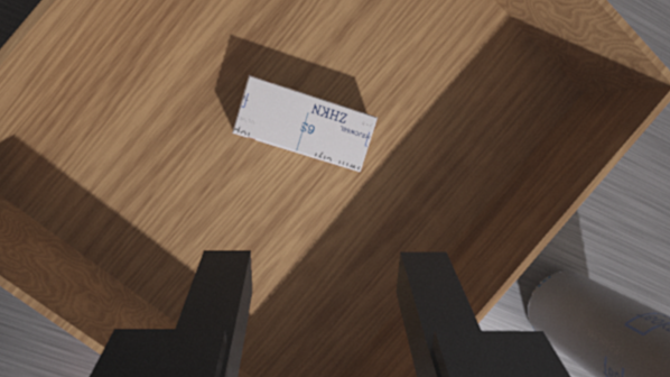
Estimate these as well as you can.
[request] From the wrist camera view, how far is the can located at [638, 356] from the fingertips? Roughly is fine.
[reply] 21 cm
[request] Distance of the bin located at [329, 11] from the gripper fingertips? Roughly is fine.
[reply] 21 cm
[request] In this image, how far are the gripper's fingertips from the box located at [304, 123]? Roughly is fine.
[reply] 16 cm
